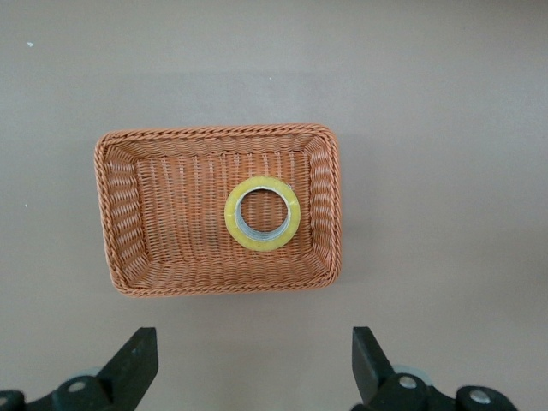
Could you figure out which of the surface at (473, 394) and the surface at (443, 342) is farther away? The surface at (443, 342).
What's the camera depth reading for the surface at (534, 297) in centimeters? Round it. Approx. 58 centimeters.
What's the 3D distance the surface at (473, 394) to the surface at (242, 273) in centimeters? Round it. Approx. 44 centimeters.
What's the distance from my viewpoint to the surface at (30, 177) in centimeters? Round it. Approx. 51 centimeters.
What depth would a depth sensor at the camera report for the surface at (116, 339) in centimeters? Round it. Approx. 55 centimeters.
how far between the surface at (234, 16) and the surface at (534, 297)
Measure in centimeters. Round it. Approx. 69 centimeters.
Range to the surface at (242, 273) in centimeters? Round it. Approx. 52 centimeters.
Checking: how far is the surface at (234, 16) from my camera right now in centimeters? Round it. Approx. 49 centimeters.
